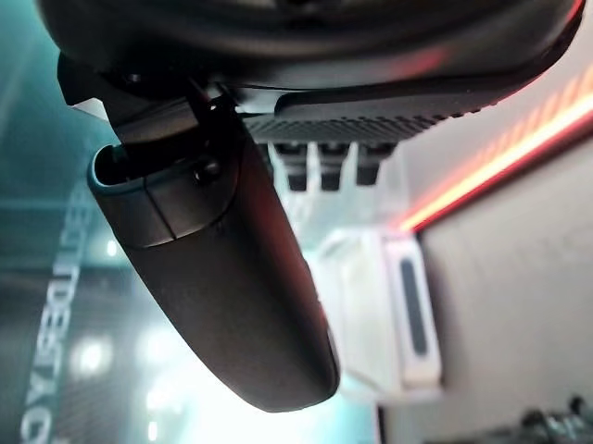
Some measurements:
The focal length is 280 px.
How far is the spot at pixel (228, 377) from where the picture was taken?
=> 0.084 meters.
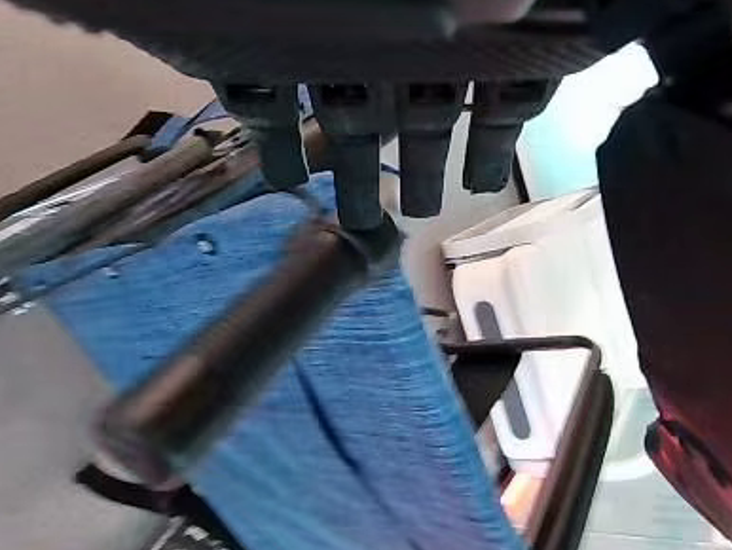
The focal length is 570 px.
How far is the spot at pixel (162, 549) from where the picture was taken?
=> 0.954 meters.
